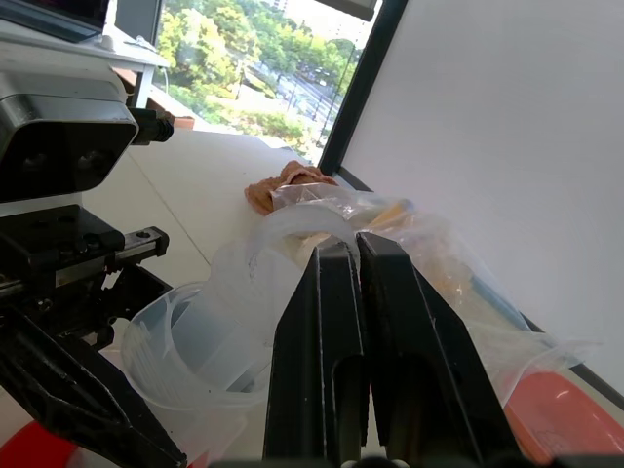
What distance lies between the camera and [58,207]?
148 millimetres

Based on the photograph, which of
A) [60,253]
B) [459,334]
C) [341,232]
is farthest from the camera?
[60,253]

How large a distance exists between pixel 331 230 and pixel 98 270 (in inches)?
4.13

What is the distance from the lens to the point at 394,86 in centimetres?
80.8

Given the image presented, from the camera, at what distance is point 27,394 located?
0.349ft

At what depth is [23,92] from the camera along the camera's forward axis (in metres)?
0.101

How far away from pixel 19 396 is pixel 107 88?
96 millimetres

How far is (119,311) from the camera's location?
174 millimetres

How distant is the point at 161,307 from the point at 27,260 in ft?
0.146

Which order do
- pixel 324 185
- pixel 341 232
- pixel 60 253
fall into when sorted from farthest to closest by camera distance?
pixel 324 185 > pixel 60 253 > pixel 341 232

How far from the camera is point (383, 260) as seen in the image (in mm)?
76

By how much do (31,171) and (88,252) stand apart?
0.038 metres

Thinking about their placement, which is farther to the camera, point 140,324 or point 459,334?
point 140,324

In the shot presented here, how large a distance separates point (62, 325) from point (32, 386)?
4.3 centimetres

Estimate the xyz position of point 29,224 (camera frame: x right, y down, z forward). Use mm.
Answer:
(-96, -2, 134)

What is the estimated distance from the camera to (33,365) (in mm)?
110

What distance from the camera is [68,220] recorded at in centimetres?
14.7

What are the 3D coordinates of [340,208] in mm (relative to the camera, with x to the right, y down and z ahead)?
(50, -34, 549)

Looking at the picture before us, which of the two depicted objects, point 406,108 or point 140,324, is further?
point 406,108

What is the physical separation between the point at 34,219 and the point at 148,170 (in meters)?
0.509

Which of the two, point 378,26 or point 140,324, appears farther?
point 378,26

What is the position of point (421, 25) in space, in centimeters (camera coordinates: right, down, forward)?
(23.1, -40.9, 76.6)

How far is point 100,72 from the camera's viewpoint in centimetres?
12.6
